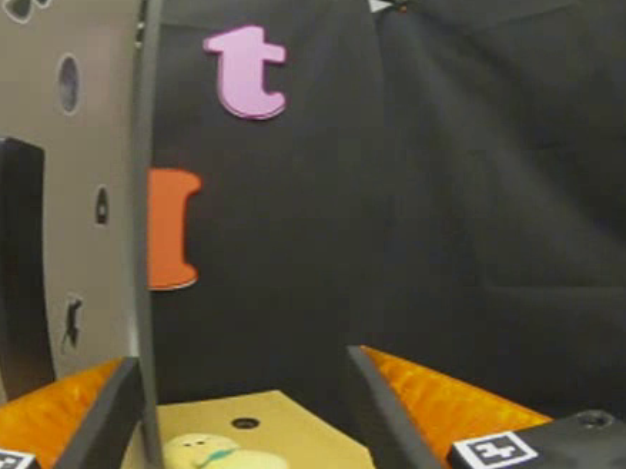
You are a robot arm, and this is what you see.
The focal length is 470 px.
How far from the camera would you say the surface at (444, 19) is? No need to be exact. ~1056 millimetres
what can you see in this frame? A pink letter t, an orange letter-like shape, a dark backdrop, a grey panel with small cutout-like shapes, a tan surface with a pale yellow toy-like thing on it, and the gripper's orange and black fingers.
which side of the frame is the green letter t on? The letter t is pink, not green, and it's left of centre near the top.
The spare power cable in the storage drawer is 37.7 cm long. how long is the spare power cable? The spare power cable is 37.7 cm long.
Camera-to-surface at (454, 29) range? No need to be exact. ~1042 millimetres
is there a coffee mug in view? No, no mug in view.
